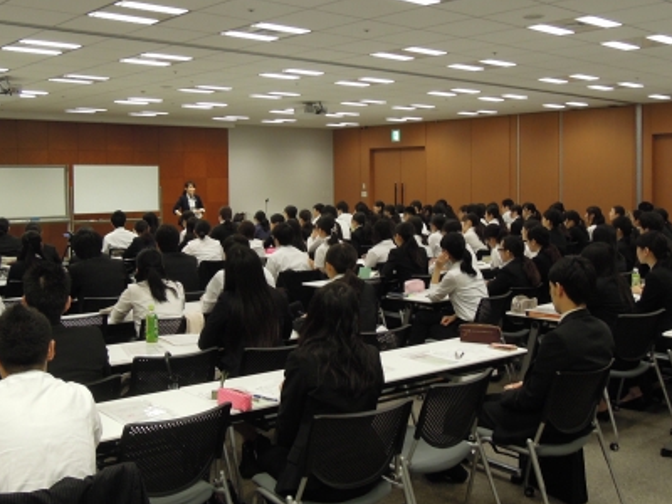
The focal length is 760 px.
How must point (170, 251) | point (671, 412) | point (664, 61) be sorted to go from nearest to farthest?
1. point (671, 412)
2. point (170, 251)
3. point (664, 61)

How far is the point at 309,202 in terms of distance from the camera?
871 inches

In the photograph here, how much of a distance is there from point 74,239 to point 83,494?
15.9ft

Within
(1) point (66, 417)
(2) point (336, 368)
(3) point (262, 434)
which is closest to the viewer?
(1) point (66, 417)

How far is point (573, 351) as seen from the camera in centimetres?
372

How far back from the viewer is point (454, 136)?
19356 mm

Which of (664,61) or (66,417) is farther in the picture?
(664,61)

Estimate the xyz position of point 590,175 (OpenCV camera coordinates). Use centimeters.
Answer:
(562, -171, 1697)

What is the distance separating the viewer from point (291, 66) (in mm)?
10349

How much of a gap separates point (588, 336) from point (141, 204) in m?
15.7

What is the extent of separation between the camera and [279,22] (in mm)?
7508

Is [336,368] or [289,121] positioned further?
[289,121]

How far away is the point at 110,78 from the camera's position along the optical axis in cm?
1106

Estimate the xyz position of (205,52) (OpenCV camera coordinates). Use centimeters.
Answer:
(-161, -246, 912)

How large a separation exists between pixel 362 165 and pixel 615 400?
53.6ft

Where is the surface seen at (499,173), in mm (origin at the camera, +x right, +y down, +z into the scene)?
(3964, -1911, 18489)

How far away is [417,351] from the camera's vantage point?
14.6 feet

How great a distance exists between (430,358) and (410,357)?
0.12m

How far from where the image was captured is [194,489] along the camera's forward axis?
9.87ft

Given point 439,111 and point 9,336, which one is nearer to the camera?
point 9,336

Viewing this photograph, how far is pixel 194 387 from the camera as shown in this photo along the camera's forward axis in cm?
367

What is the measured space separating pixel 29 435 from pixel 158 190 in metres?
16.9

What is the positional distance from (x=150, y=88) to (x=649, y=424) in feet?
30.9
